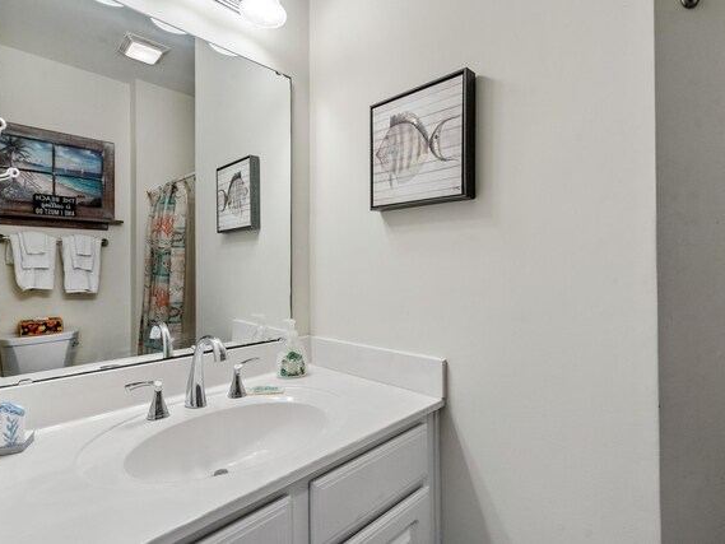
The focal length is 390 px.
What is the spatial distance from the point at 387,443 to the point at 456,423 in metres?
0.25

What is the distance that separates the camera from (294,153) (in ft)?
4.80

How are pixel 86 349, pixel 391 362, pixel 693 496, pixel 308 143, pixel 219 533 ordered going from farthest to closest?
pixel 308 143 → pixel 391 362 → pixel 86 349 → pixel 693 496 → pixel 219 533

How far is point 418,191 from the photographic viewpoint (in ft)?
3.64

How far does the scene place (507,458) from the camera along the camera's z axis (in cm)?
99

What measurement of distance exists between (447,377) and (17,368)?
1.06m

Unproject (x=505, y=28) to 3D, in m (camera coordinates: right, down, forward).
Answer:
(0.35, -0.60, 0.98)

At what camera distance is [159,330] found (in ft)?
3.65

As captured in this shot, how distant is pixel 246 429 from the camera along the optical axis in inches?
41.6

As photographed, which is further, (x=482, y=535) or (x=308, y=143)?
(x=308, y=143)

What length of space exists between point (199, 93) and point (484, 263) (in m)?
1.01

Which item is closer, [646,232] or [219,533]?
[219,533]

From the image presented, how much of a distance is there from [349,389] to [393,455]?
0.28 m

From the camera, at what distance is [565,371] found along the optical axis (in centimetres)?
90

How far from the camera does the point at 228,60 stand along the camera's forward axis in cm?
128

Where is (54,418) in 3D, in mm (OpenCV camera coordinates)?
(-725, 344, 891)

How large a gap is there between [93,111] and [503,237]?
3.64 feet

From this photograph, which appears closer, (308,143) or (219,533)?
(219,533)

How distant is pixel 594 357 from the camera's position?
2.82 ft

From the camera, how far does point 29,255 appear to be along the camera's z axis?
0.90 meters

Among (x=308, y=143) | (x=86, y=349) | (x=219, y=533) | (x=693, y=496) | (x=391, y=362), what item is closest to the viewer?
(x=219, y=533)

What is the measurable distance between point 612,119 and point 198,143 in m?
1.10

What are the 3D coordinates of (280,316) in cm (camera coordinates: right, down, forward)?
(-30, 16, 142)
